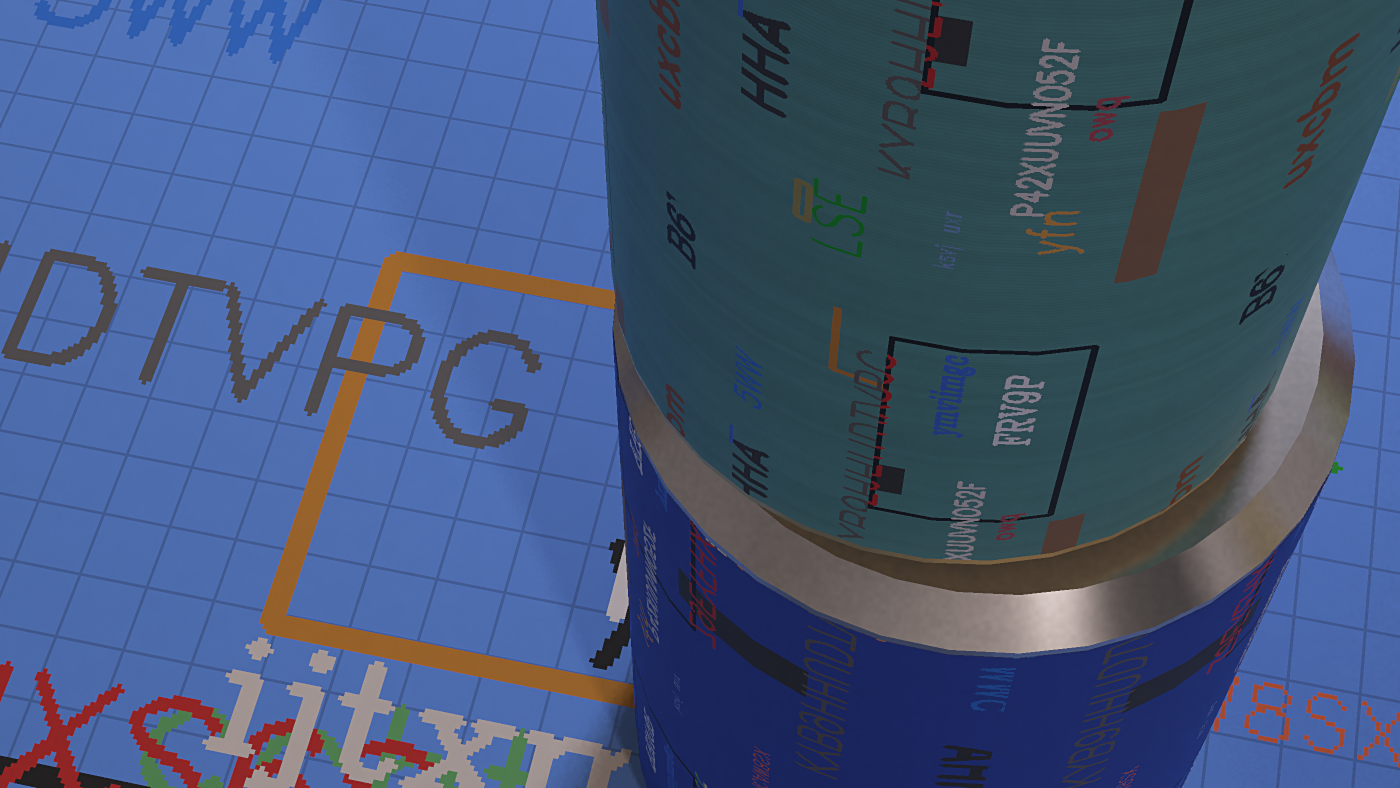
**Less than 12 cm between the lens and point (x=1314, y=173)? (yes/no)**
No.

**What's the distance between point (x=653, y=502) and point (x=930, y=545)?**
3.5 cm.

**Give an estimate of the distance between point (x=1186, y=696) and point (x=492, y=35).**
19.2 cm.

